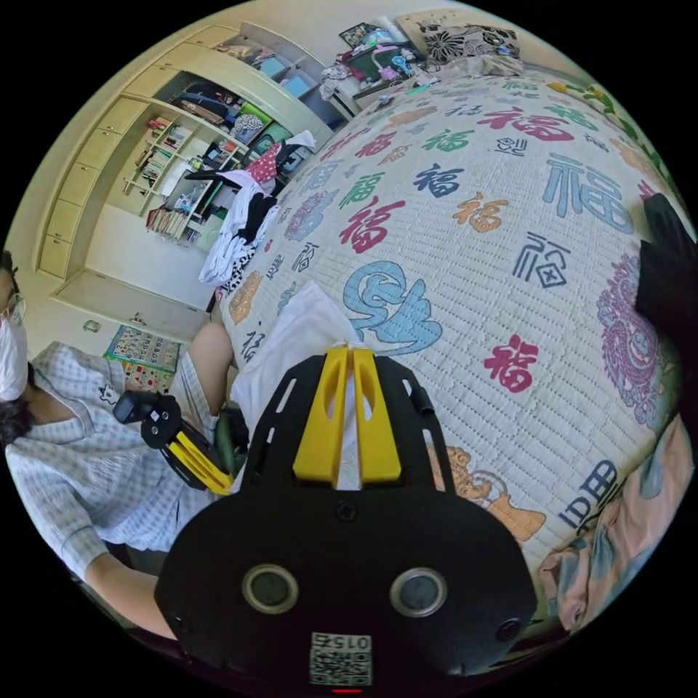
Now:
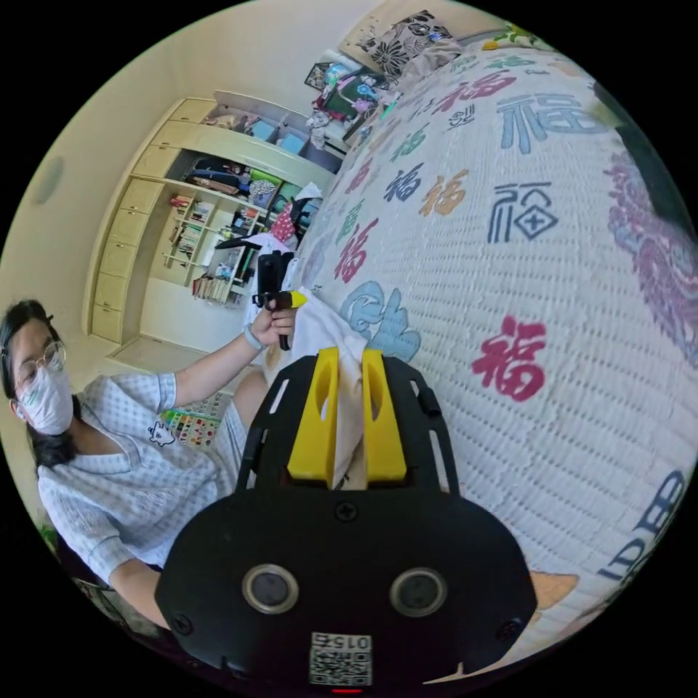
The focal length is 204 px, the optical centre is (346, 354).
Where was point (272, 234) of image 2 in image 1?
[250, 173]
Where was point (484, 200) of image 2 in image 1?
[517, 238]
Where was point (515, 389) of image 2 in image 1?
[512, 384]
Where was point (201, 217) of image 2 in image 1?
[174, 143]
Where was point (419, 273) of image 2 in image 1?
[446, 274]
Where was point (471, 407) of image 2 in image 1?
[479, 391]
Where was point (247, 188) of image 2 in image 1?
[233, 120]
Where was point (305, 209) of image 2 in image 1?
[291, 155]
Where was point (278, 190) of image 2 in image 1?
[264, 129]
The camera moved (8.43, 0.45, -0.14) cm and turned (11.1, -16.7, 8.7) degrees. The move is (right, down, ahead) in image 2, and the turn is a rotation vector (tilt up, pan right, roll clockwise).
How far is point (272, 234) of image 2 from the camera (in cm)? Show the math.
Same point in image 1: (250, 173)
Lens distortion: too large to triangulate
Estimated depth: about 118.5 cm
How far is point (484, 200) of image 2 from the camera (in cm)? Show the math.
Same point in image 1: (517, 238)
Lens distortion: too large to triangulate
Estimated depth: about 12.0 cm
